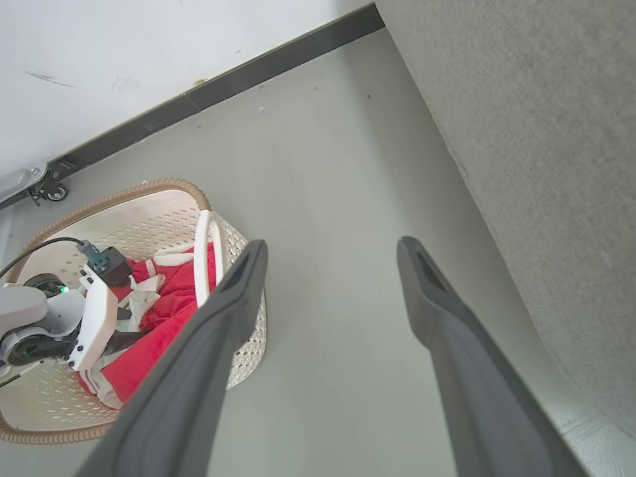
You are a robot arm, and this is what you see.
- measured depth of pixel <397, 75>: 49cm
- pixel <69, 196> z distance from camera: 64cm
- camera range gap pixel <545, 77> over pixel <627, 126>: 3cm
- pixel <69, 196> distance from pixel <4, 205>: 17cm
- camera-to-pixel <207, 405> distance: 6cm
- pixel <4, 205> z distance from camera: 66cm
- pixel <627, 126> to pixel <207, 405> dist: 14cm
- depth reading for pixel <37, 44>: 43cm
